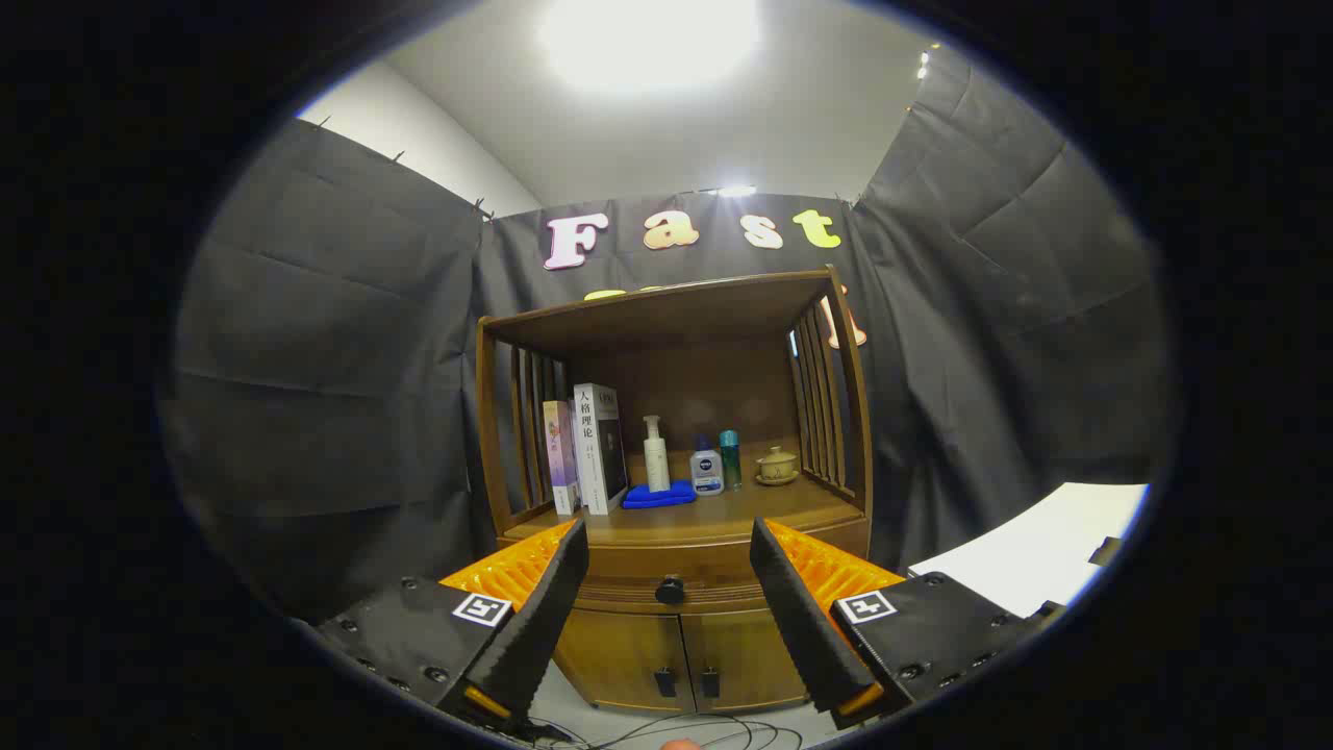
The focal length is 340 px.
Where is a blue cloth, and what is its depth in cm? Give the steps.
Location: (678, 496)
Edge pixels: (624, 498), (692, 491)
Size in the image = √((692 − 624)² + (498 − 491)²) = 68 px
Physical size ≈ 12.9 cm
Distance from the camera = focal length × physical size ÷ size in the image = 340 × 12.9 ÷ 68 = 64.5 cm
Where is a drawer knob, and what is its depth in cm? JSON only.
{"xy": [673, 586], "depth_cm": 36.1}
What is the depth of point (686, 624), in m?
0.367
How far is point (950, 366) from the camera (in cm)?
94.6
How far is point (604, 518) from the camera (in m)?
0.543
